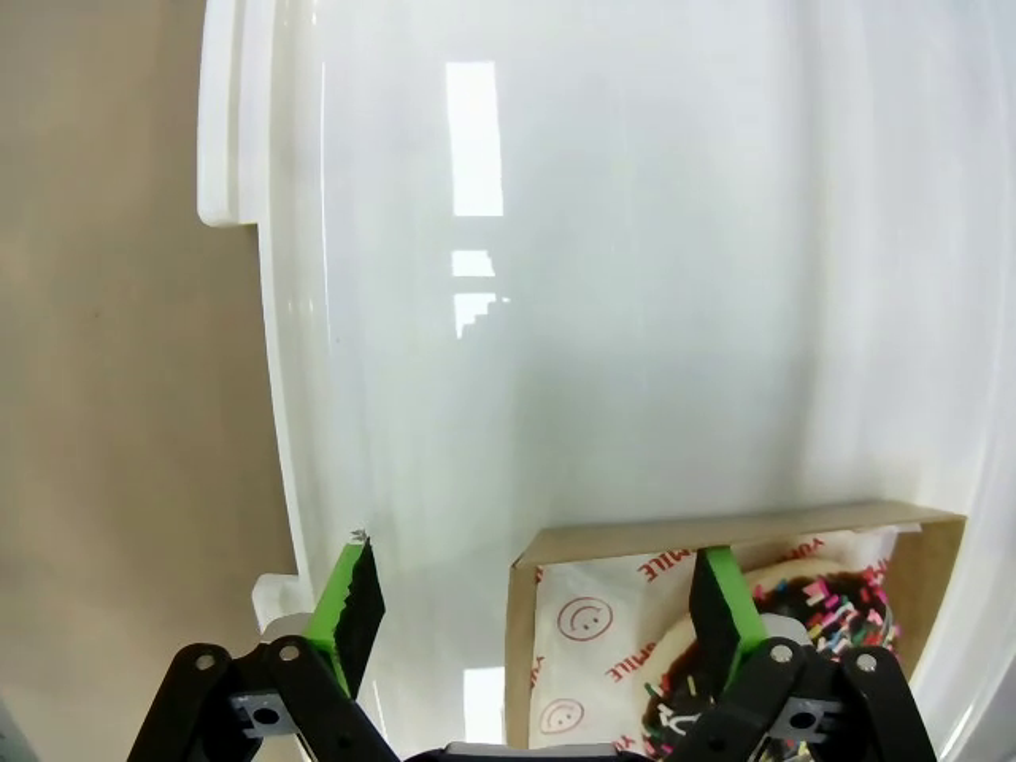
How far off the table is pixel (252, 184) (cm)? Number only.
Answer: 2.4
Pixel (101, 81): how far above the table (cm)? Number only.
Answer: 0.0
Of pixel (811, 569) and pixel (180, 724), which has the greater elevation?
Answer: pixel (180, 724)
